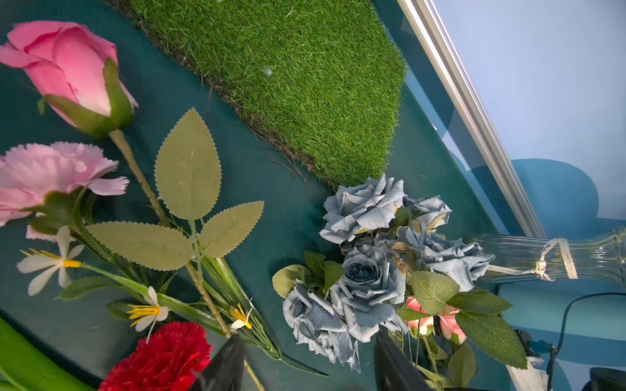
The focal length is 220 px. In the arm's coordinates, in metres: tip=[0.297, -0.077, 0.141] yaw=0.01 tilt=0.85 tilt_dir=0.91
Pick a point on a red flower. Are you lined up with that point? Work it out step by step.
Red flower: pixel (164, 364)
Going straight down, the gripper lands at: (234, 294)
Offset right in the picture ≈ -0.047 m
Offset up in the picture ≈ -0.031 m
Picture right, in the arm's axes = (cos(yaw), sin(yaw)) = (cos(0.01), sin(0.01)) = (1.000, 0.010)
Picture up, in the arm's axes = (-sin(yaw), cos(yaw)) = (-0.010, 1.000)
Move = offset right × picture right + offset up × picture up = -0.047 × (1.000, 0.010) + (-0.031) × (-0.010, 1.000) = (-0.047, -0.031) m
New position = tip + move = (0.297, -0.077) + (-0.047, -0.031) = (0.250, -0.108) m
Distance to move = √((-0.047)² + (-0.031)²) = 0.056 m
Lined up (within 0.02 m)? 0.056 ≥ 0.02, so no
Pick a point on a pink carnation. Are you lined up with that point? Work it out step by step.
Pink carnation: pixel (75, 171)
Going straight down, the gripper lands at: (234, 294)
Offset right in the picture ≈ -0.097 m
Offset up in the picture ≈ 0.074 m
Picture right, in the arm's axes = (cos(yaw), sin(yaw)) = (cos(0.01), sin(0.01)) = (1.000, 0.010)
Picture up, in the arm's axes = (-sin(yaw), cos(yaw)) = (-0.010, 1.000)
Move = offset right × picture right + offset up × picture up = -0.097 × (1.000, 0.010) + 0.074 × (-0.010, 1.000) = (-0.098, 0.073) m
New position = tip + move = (0.297, -0.077) + (-0.098, 0.073) = (0.199, -0.004) m
Distance to move = √((-0.098)² + 0.073²) = 0.122 m
Lined up (within 0.02 m)? 0.122 ≥ 0.02, so no
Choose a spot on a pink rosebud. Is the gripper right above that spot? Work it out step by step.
Pink rosebud: pixel (62, 54)
Going straight down, the gripper lands at: (234, 294)
Offset right in the picture ≈ -0.107 m
Offset up in the picture ≈ 0.129 m
Picture right, in the arm's axes = (cos(yaw), sin(yaw)) = (cos(0.01), sin(0.01)) = (1.000, 0.010)
Picture up, in the arm's axes = (-sin(yaw), cos(yaw)) = (-0.010, 1.000)
Move = offset right × picture right + offset up × picture up = -0.107 × (1.000, 0.010) + 0.129 × (-0.010, 1.000) = (-0.108, 0.128) m
New position = tip + move = (0.297, -0.077) + (-0.108, 0.128) = (0.189, 0.051) m
Distance to move = √((-0.108)² + 0.128²) = 0.167 m
Lined up (within 0.02 m)? 0.167 ≥ 0.02, so no
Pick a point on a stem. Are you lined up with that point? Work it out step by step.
Stem: pixel (116, 135)
Going straight down, the gripper lands at: (234, 294)
Offset right in the picture ≈ -0.085 m
Offset up in the picture ≈ 0.104 m
Picture right, in the arm's axes = (cos(yaw), sin(yaw)) = (cos(0.01), sin(0.01)) = (1.000, 0.010)
Picture up, in the arm's axes = (-sin(yaw), cos(yaw)) = (-0.010, 1.000)
Move = offset right × picture right + offset up × picture up = -0.085 × (1.000, 0.010) + 0.104 × (-0.010, 1.000) = (-0.086, 0.103) m
New position = tip + move = (0.297, -0.077) + (-0.086, 0.103) = (0.211, 0.026) m
Distance to move = √((-0.086)² + 0.103²) = 0.134 m
Lined up (within 0.02 m)? 0.134 ≥ 0.02, so no
